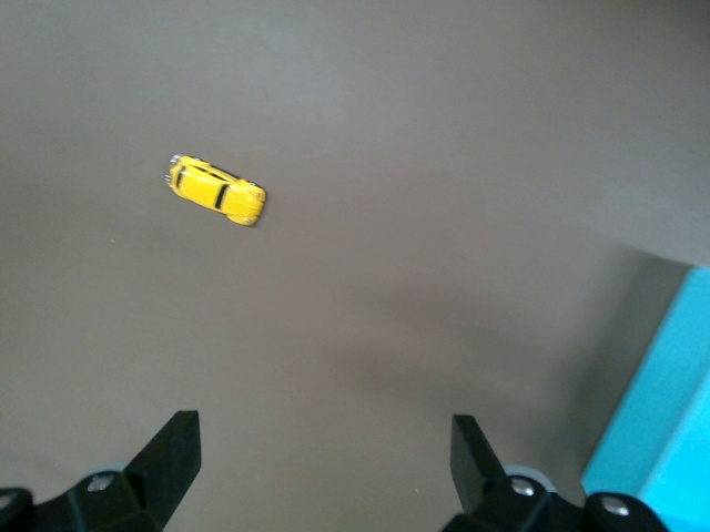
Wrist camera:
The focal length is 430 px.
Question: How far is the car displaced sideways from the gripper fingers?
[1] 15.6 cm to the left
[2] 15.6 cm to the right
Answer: 1

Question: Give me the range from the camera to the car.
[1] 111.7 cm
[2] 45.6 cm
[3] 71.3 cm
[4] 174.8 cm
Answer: 2

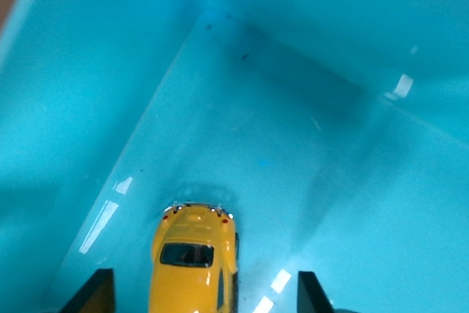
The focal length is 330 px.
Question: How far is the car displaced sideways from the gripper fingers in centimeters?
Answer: 0.6 cm to the left.

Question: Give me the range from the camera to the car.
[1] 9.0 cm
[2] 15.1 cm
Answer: 2

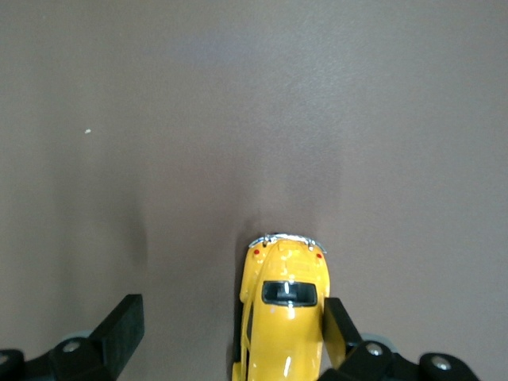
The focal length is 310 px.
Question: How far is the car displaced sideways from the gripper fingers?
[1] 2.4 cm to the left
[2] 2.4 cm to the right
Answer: 2

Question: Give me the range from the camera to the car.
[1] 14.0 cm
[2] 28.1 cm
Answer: 1

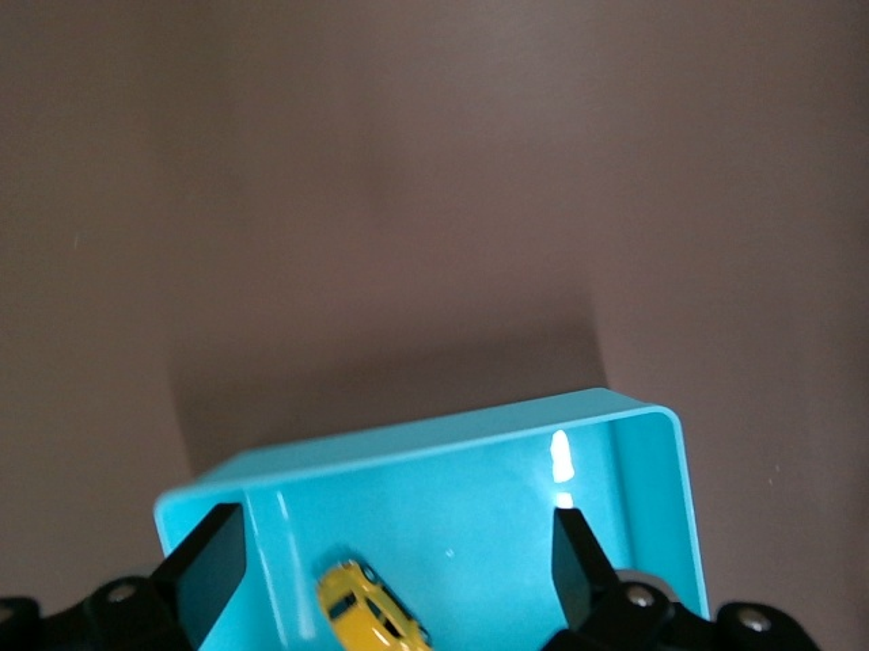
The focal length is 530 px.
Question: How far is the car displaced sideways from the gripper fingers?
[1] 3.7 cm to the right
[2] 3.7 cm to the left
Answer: 2

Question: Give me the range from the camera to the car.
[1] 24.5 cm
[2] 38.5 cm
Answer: 2

